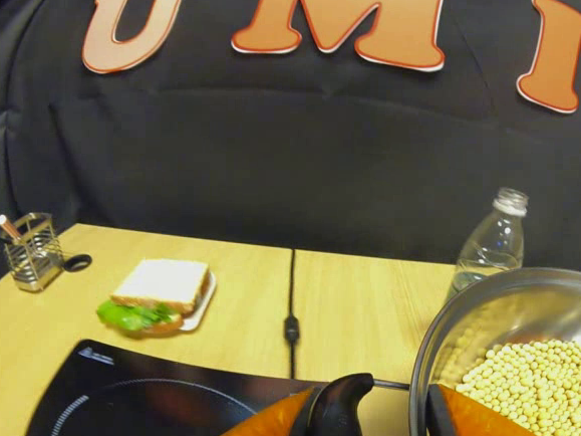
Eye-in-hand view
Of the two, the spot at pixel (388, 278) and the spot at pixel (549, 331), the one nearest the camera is the spot at pixel (549, 331).
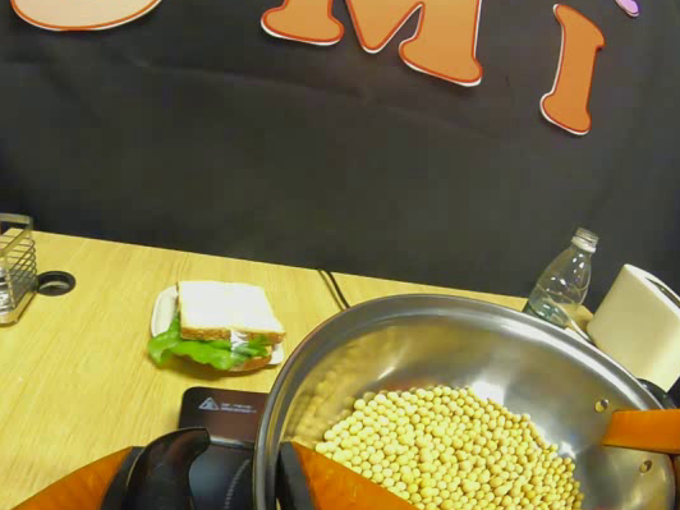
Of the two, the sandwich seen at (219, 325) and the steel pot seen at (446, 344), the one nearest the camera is the steel pot.
